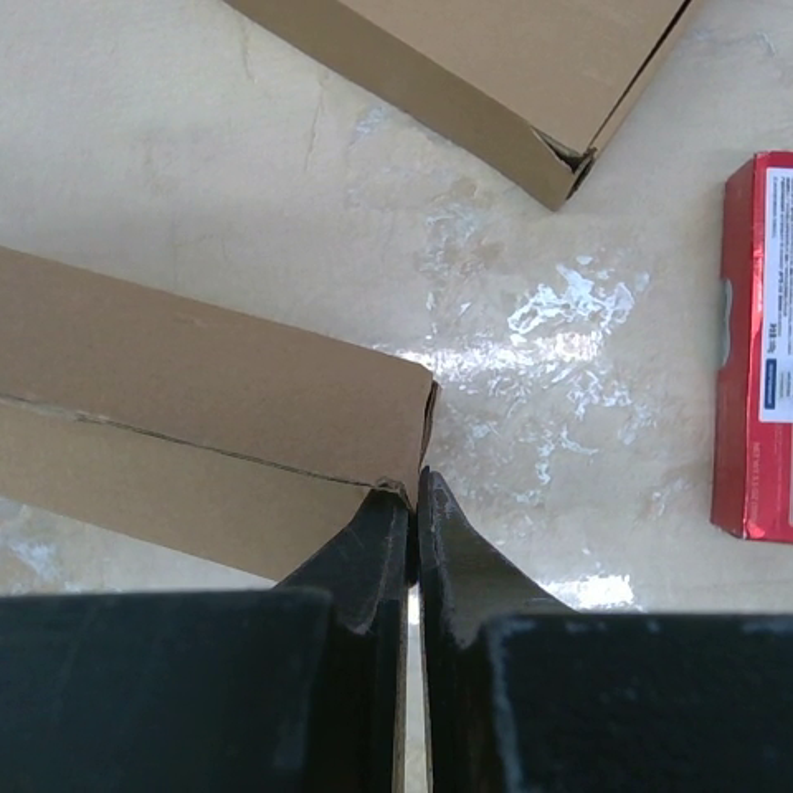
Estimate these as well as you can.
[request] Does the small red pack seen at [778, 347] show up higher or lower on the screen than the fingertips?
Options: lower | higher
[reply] higher
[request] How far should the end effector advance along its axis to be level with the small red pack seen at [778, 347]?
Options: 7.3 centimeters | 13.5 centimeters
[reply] 13.5 centimeters
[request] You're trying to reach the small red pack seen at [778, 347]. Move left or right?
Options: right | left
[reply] right
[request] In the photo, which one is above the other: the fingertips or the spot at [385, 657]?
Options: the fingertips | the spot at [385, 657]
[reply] the fingertips
